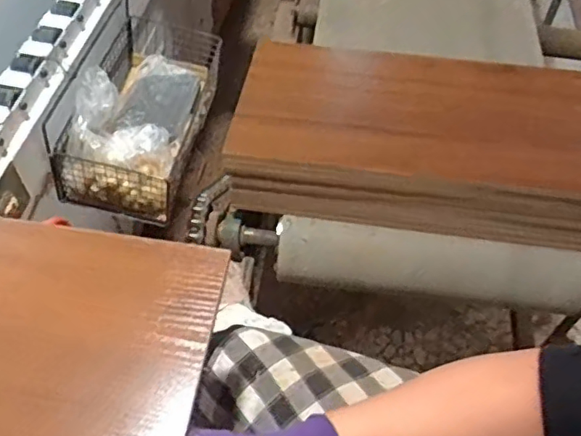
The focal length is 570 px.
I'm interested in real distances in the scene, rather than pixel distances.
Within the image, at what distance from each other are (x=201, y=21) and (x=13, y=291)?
1515 millimetres

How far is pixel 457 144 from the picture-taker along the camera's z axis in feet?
2.419

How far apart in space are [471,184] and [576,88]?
9.02 inches

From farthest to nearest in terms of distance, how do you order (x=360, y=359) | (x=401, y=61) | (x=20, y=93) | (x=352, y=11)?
(x=352, y=11)
(x=401, y=61)
(x=360, y=359)
(x=20, y=93)

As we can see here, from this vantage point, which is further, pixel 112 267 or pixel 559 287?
pixel 559 287

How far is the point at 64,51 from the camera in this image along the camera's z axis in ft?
2.059

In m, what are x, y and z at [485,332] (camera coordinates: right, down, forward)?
(0.504, 0.296, 1.483)

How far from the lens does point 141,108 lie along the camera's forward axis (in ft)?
2.355

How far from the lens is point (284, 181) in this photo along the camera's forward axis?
0.720 metres

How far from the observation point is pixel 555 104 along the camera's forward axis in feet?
2.496

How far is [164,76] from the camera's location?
76.6 centimetres

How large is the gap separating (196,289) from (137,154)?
0.289 m

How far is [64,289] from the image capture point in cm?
41.1

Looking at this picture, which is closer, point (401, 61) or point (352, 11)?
point (401, 61)

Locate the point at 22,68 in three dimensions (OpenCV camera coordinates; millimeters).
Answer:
(-274, -153, 577)

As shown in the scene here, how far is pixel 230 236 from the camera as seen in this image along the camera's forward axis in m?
0.783

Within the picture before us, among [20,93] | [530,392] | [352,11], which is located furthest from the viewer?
[352,11]

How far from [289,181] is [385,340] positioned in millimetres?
839

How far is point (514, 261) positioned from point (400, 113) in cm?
24.5

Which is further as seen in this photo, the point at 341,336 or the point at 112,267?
the point at 341,336

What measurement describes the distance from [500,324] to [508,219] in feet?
2.758

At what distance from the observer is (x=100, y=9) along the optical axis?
2.291 feet

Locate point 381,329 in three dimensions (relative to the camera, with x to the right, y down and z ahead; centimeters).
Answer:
(23.4, 28.9, 148.1)
